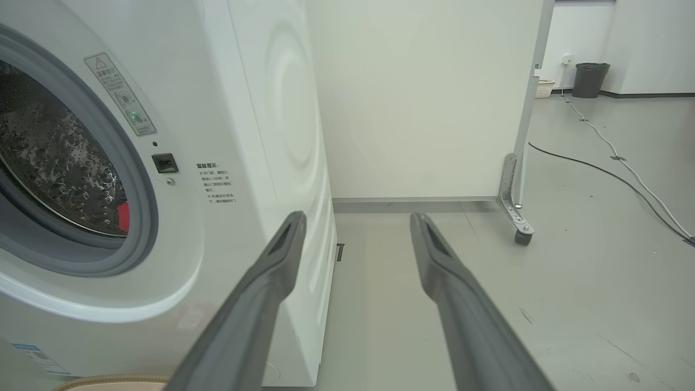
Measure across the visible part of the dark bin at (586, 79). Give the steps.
Physical size ≈ 23.6 cm
Edges: (575, 78), (603, 81)
Apparent size = √((603 - 575)² + (81 - 78)²) = 28 px
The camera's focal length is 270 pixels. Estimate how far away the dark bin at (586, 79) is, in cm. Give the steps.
Depth = focal length × physical size / apparent size = 270 × 23.6 / 28 = 227.6 cm
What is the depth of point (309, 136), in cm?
51.9
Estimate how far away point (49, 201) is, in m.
0.418
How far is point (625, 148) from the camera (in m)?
1.324
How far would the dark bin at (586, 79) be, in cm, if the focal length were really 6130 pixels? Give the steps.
Depth = focal length × physical size / apparent size = 6130 × 23.6 / 28 = 5166.7 cm
